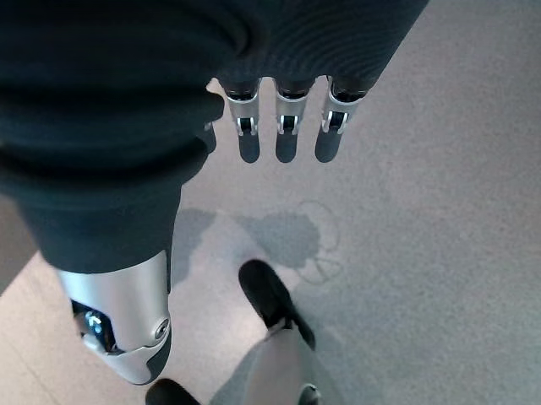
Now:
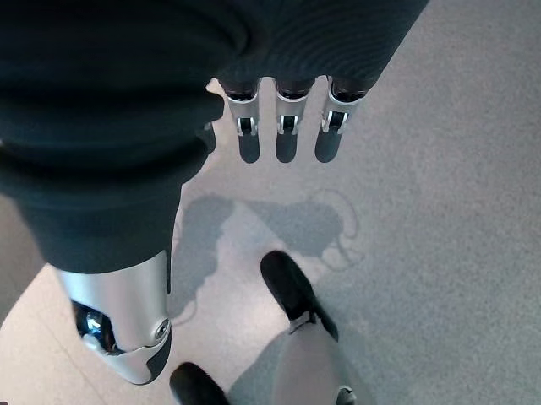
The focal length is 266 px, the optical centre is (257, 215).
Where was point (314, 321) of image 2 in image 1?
[289, 327]
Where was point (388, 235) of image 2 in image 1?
[361, 241]
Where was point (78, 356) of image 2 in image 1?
[47, 378]
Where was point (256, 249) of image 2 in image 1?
[235, 258]
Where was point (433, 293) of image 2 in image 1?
[404, 295]
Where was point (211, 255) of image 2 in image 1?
[189, 266]
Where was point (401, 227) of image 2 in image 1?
[373, 233]
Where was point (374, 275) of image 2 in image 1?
[349, 280]
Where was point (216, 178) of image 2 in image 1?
[194, 188]
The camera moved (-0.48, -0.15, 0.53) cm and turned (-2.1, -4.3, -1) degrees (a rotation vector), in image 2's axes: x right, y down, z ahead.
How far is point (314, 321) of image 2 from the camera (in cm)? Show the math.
In image 1: (289, 327)
Lens distortion: small
With the camera's turn undone = (289, 327) rotated by (2.1, 4.3, 1) degrees = (307, 318)
Parallax in x = 307 - 314 = -7 px, too small to triangulate
Depth by eye ~ 38.6 cm
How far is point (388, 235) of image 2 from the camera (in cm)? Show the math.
In image 1: (361, 241)
Lens distortion: small
With the camera's turn undone = (361, 241) rotated by (2.1, 4.3, 1) degrees = (384, 234)
Parallax in x = 384 - 388 = -4 px, too small to triangulate
Depth by eye ~ 48.6 cm
